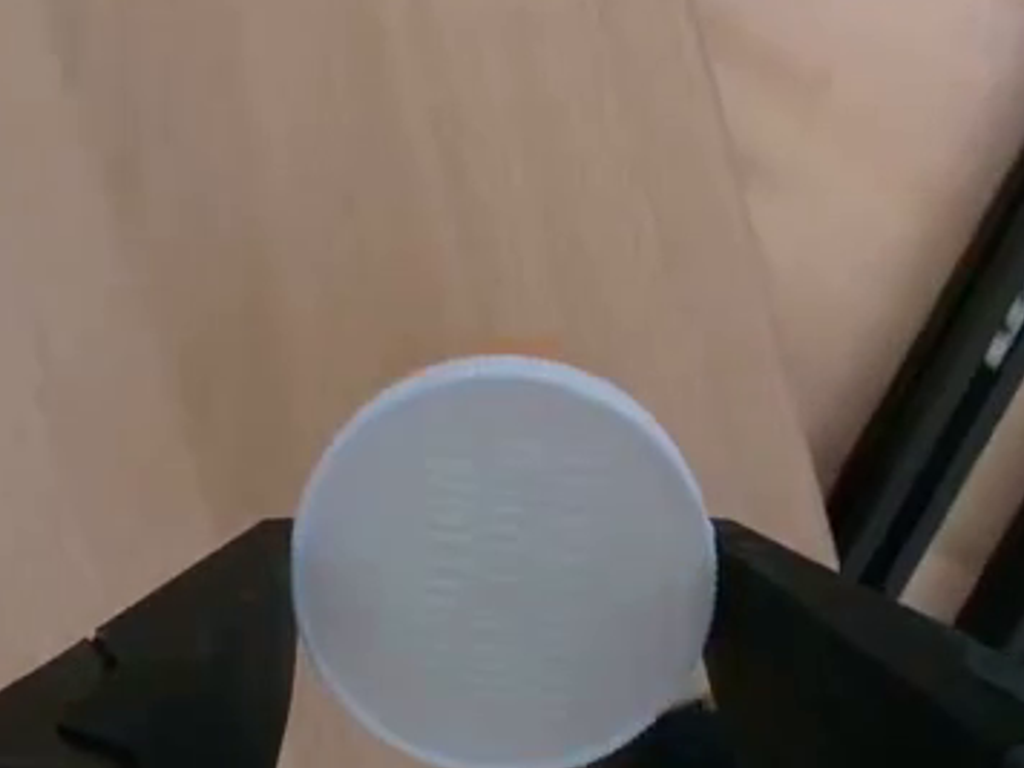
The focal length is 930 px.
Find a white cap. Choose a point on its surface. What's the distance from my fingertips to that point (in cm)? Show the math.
Where the fingertips would meet: at (506, 552), depth ≈ 10.9 cm
White cap: at (504, 533), depth ≈ 9.4 cm
Forward = object depth - fingertip depth = 9.4 - 10.9 = -1.5 cm
Right of the fingertips ≈ -0.2 cm
Down from the fingertips ≈ -0.5 cm
Straight-line distance = √(forward² + right² + down²) = √((-1.5)² + (-0.2)² + (-0.5)²) = 1.6 cm
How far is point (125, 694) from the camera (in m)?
0.064
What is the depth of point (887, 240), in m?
0.250
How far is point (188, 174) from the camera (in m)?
0.181
